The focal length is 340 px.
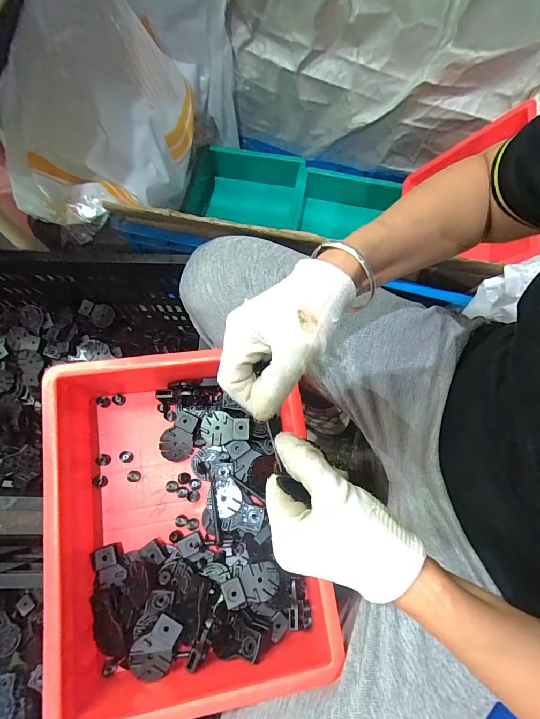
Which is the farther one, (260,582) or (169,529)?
(169,529)

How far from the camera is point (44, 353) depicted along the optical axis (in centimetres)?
61.9

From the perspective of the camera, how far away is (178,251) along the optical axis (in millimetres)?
675

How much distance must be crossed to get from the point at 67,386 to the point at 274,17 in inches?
32.45

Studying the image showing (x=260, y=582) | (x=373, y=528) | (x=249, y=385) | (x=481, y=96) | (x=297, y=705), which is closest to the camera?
(x=373, y=528)

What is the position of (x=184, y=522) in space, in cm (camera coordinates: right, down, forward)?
(-10.1, 20.0, 39.5)

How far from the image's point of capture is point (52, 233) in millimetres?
625

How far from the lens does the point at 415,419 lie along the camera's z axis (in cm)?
39.4

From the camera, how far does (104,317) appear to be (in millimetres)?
633

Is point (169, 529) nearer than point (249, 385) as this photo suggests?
No

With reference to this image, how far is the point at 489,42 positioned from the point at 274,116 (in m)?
0.447

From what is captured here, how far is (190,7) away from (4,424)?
0.835 m

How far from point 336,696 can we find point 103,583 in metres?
0.261

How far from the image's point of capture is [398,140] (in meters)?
0.843

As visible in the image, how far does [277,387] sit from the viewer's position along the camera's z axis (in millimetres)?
232

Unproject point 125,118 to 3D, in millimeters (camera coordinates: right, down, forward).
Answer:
(-254, -419, 674)

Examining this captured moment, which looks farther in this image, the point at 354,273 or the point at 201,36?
the point at 201,36

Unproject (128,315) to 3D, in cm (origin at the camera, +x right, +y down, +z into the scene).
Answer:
(-26.7, -7.3, 67.9)

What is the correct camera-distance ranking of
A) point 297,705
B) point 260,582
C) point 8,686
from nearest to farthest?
point 297,705
point 260,582
point 8,686

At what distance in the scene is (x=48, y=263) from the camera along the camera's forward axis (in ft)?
1.795

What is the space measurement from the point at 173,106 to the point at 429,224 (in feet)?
2.227

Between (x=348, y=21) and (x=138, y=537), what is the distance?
98.6 cm

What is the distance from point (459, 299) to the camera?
594 mm
